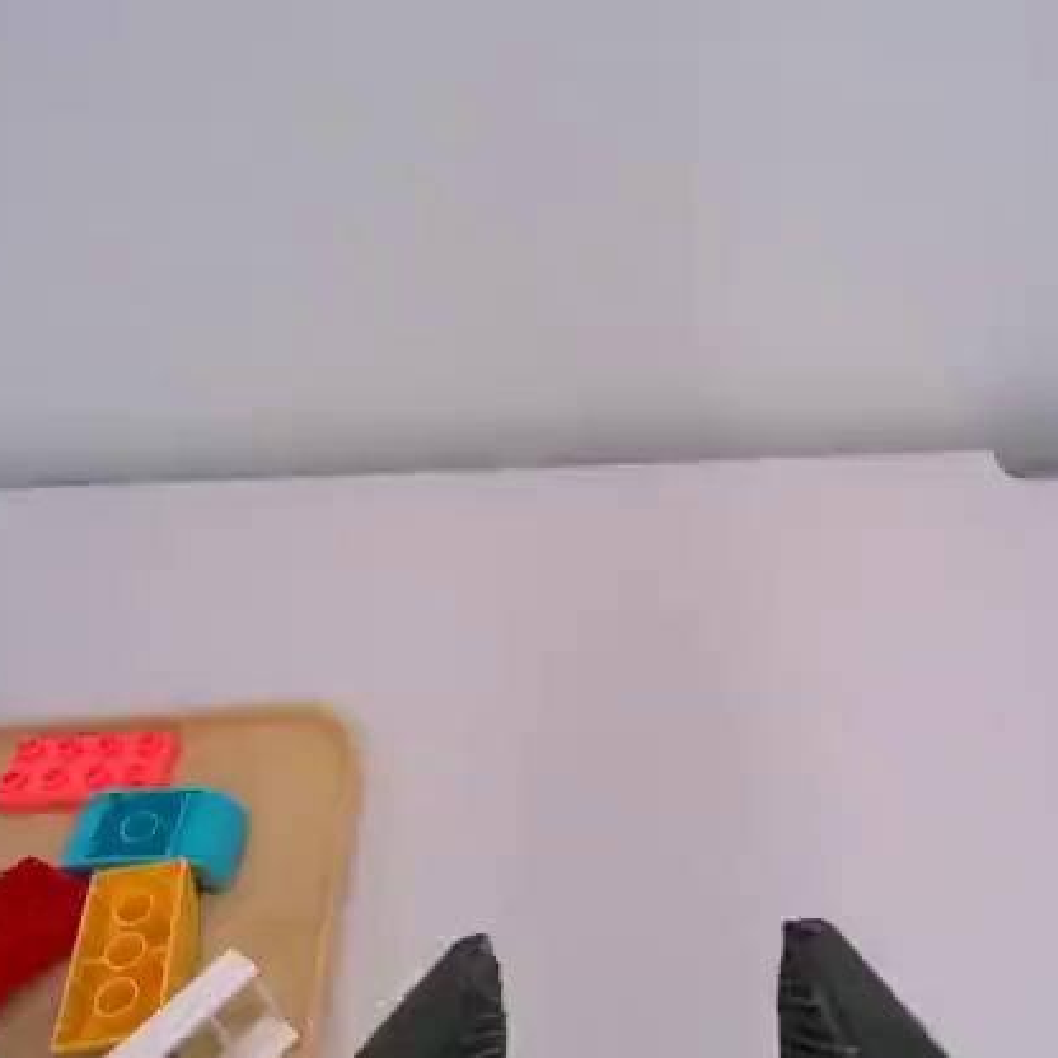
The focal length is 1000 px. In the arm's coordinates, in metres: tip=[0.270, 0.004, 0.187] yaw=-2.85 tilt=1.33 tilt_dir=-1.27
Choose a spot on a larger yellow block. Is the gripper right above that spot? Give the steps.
Larger yellow block: pixel (136, 954)
Where the gripper would land: below the image
Gap right in the image ≈ -0.174 m
Gap up in the image ≈ 0.130 m
Image right, in the arm's axes = (cos(yaw), sin(yaw)) = (cos(-2.85), sin(-2.85)) = (-0.958, -0.287)
Image up, in the arm's axes = (-sin(yaw), cos(yaw)) = (0.287, -0.958)
Move = gap right × image right + gap up × image up = -0.174 × (-0.958, -0.287) + 0.130 × (0.287, -0.958) = (0.204, -0.075) m
Goal = tip + move = (0.270, 0.004) + (0.204, -0.075) = (0.474, -0.071) m
Length of the move = √(0.204² + (-0.075)²) = 0.217 m
Lined up (within 0.02 m)? 0.217 ≥ 0.02, so no
